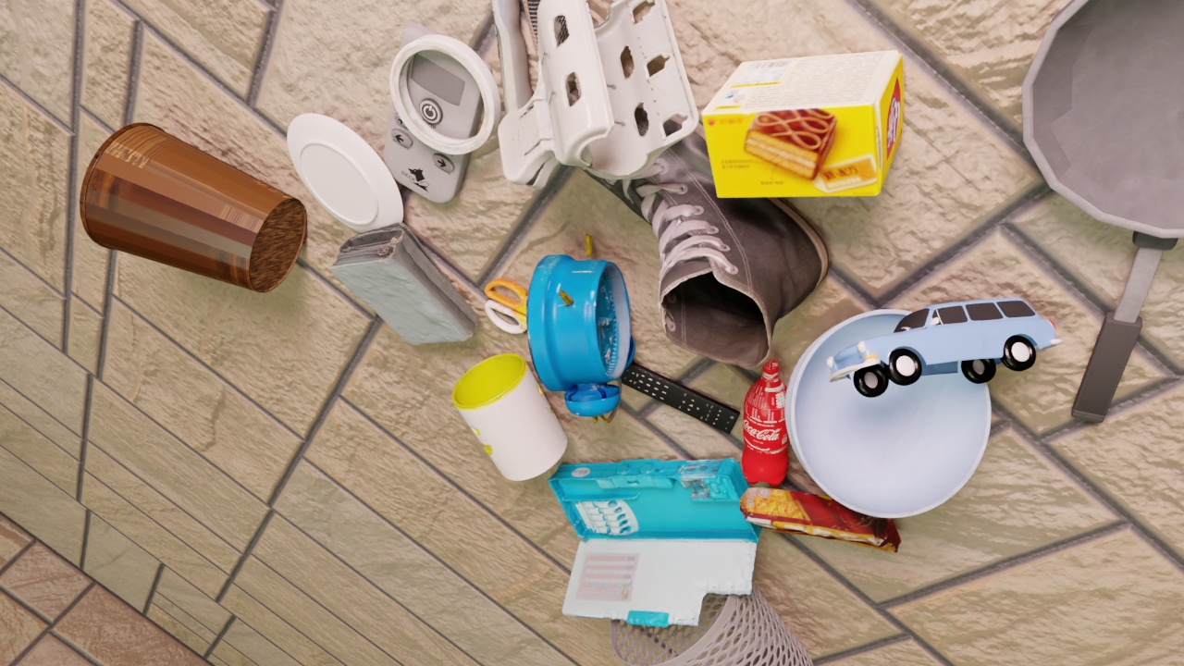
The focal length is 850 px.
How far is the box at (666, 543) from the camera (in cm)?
89.1
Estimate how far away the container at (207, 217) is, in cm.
84.4
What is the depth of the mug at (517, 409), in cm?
86.8
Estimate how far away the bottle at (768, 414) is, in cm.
74.6
